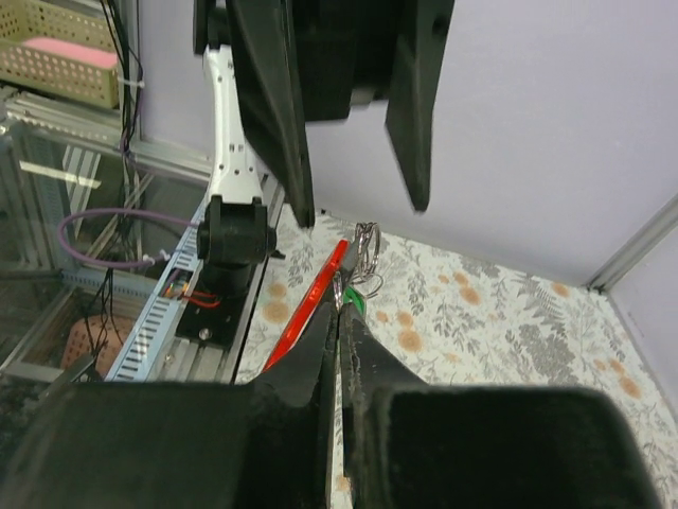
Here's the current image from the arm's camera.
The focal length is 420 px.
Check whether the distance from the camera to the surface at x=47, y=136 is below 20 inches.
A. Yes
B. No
B
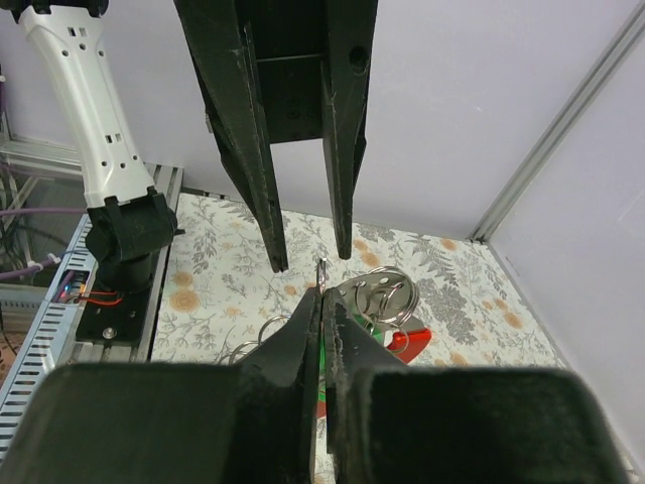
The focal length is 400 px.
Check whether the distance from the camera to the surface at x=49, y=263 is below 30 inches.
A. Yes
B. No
A
